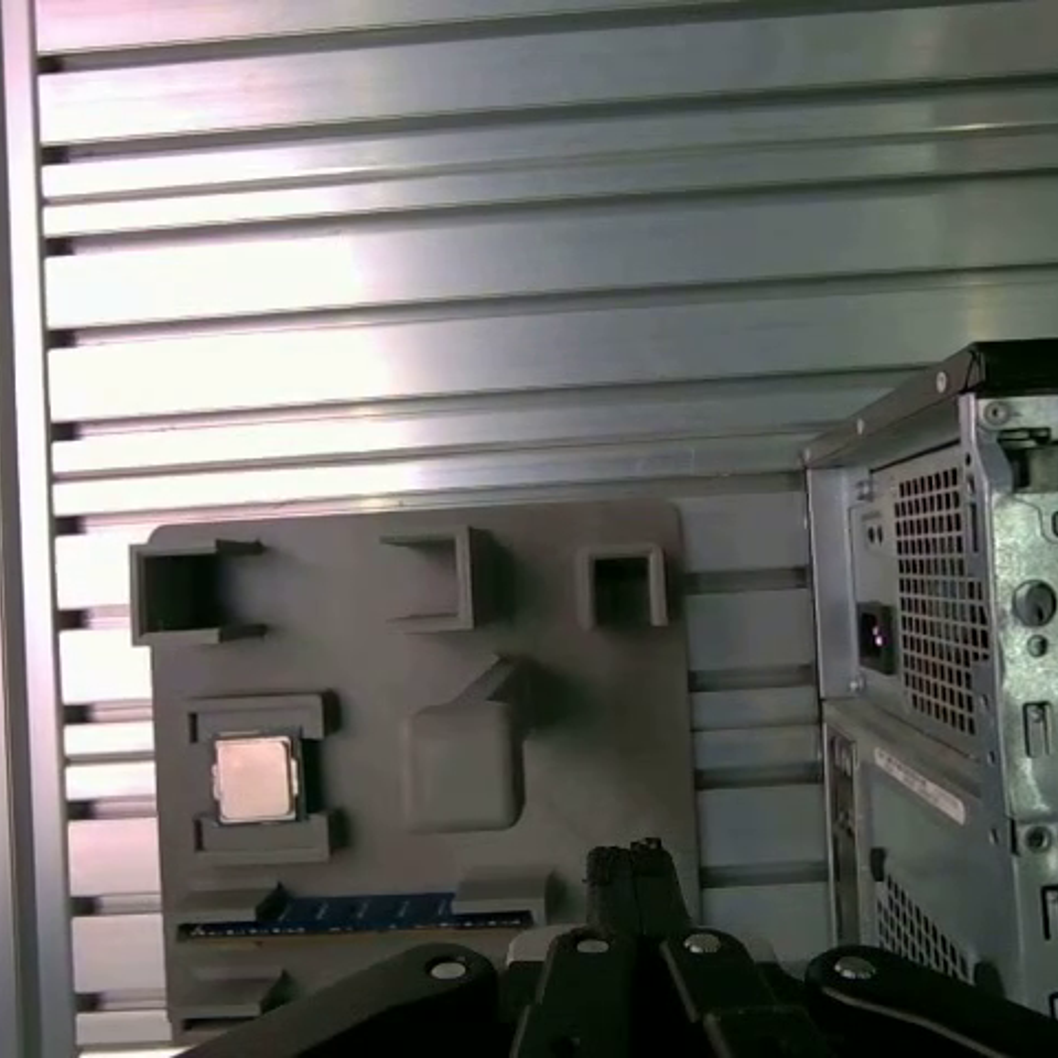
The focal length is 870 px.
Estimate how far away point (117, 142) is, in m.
0.373
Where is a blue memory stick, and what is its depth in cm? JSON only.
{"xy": [371, 909], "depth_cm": 33.9}
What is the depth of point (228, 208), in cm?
36.9
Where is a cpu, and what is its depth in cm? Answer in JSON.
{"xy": [254, 779], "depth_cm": 34.1}
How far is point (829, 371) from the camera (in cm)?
35.9
